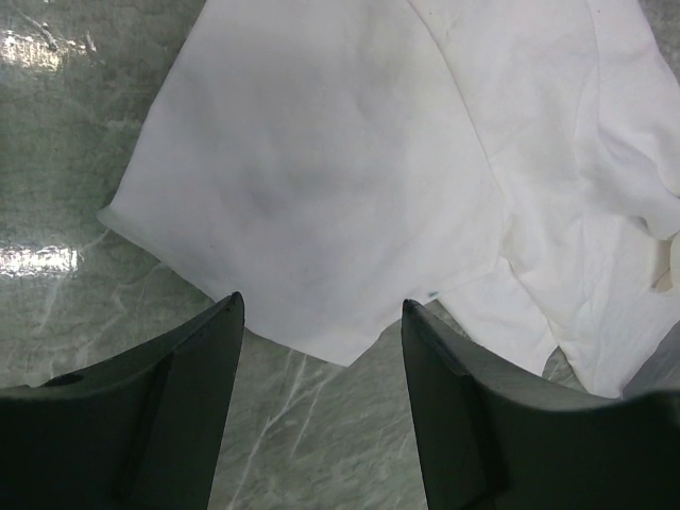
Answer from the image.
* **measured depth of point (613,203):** 363 mm
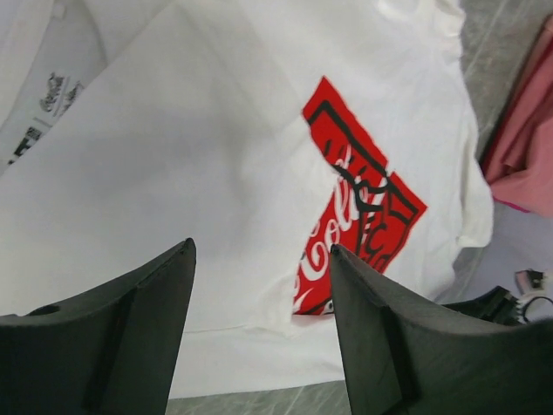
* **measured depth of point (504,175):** 458 mm
